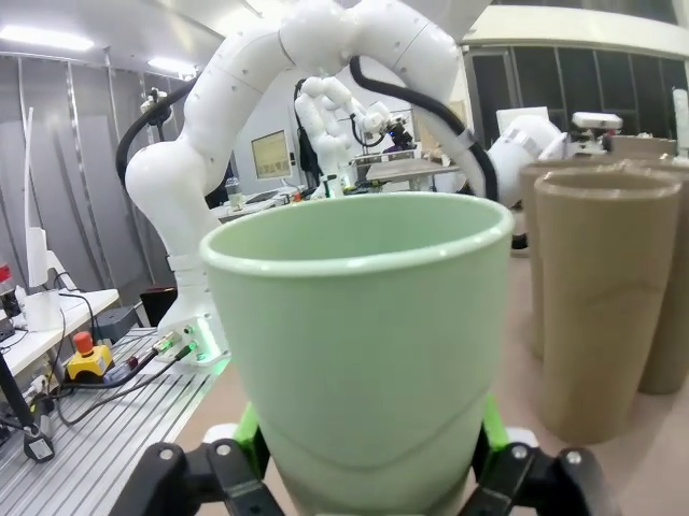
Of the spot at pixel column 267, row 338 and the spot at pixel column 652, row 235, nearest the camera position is the spot at pixel column 267, row 338.
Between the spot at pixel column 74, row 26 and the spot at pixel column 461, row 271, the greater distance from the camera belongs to the spot at pixel column 74, row 26.
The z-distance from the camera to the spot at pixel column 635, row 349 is 16.7 centimeters.
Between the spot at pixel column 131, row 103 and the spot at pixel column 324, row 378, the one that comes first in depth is the spot at pixel column 324, row 378.
